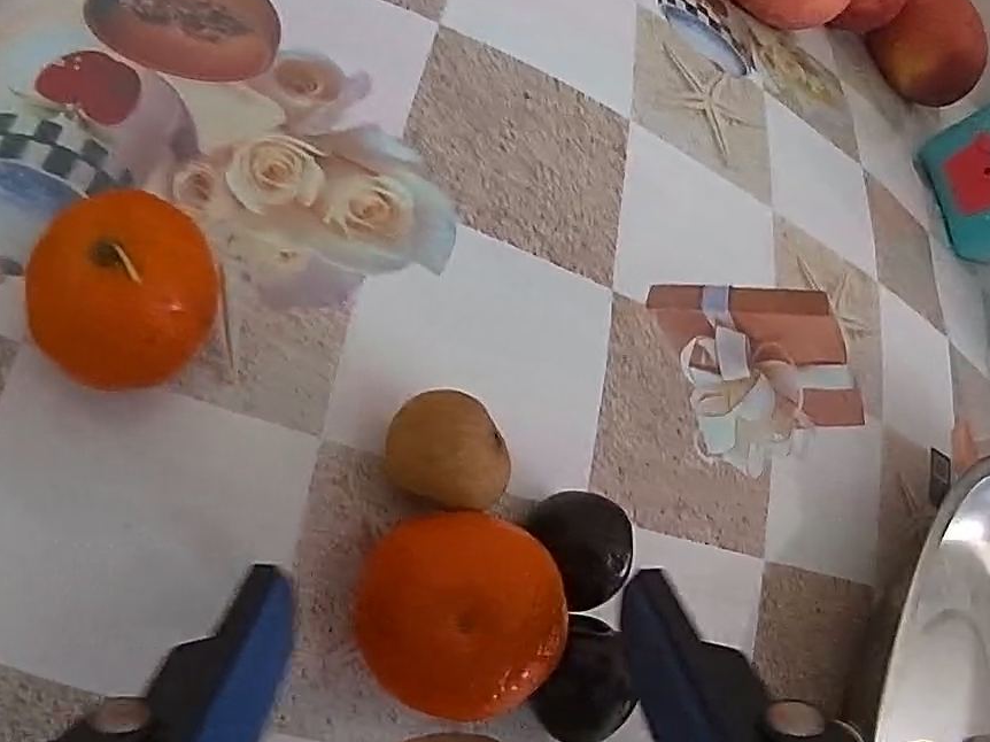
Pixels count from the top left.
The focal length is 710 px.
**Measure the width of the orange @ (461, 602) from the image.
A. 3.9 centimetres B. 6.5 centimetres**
A

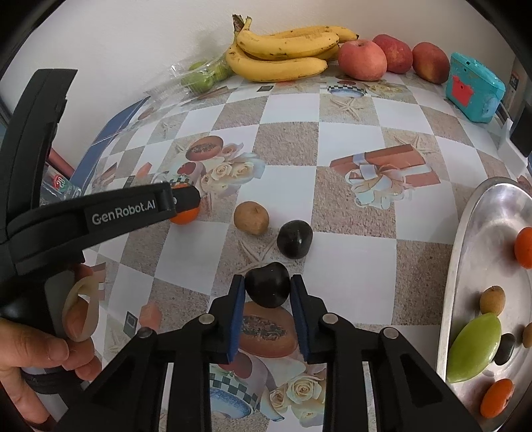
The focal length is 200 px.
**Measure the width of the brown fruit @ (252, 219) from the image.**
2.7 centimetres

